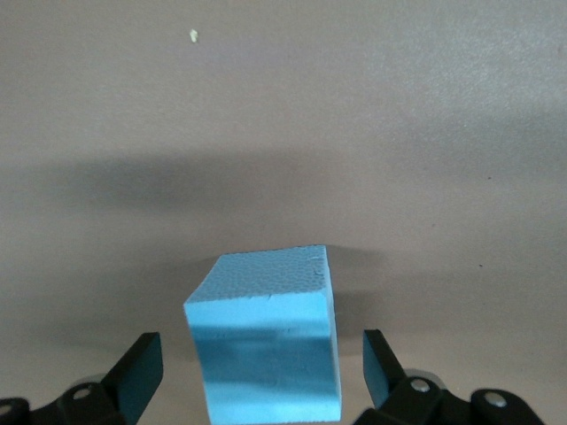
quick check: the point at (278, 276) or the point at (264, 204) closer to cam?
Closer: the point at (278, 276)

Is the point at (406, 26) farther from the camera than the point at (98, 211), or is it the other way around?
Farther: the point at (98, 211)

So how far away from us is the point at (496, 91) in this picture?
The depth is 0.160 meters.

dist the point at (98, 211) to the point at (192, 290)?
Roughly 0.070 meters in a straight line.

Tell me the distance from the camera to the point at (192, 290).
The camera is 0.201 meters from the point at (192, 290).

